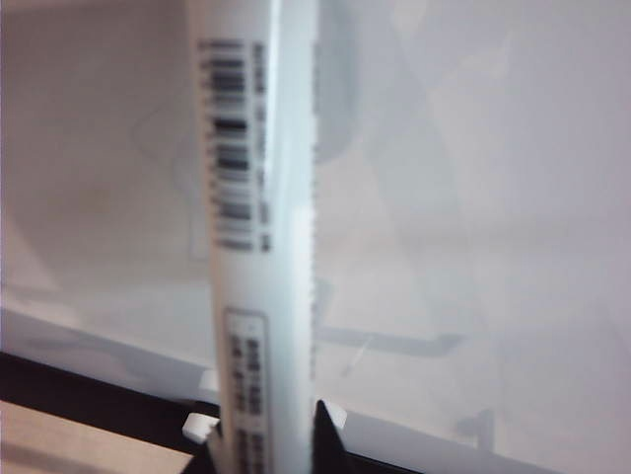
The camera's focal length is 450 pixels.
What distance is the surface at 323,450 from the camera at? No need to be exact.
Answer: 0.08m.
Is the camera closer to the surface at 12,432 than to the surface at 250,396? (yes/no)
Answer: No.
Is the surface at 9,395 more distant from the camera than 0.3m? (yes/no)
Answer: Yes.
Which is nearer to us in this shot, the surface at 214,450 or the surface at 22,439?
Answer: The surface at 214,450.
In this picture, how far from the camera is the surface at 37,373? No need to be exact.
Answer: 0.39m.
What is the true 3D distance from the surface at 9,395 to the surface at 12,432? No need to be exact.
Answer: 0.03m.
